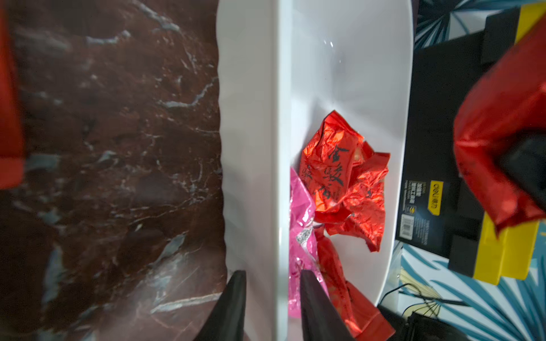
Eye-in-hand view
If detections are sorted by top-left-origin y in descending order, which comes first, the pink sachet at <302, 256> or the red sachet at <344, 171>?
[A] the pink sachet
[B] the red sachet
A
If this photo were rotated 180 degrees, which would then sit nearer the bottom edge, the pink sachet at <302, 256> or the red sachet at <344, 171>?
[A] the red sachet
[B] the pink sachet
A
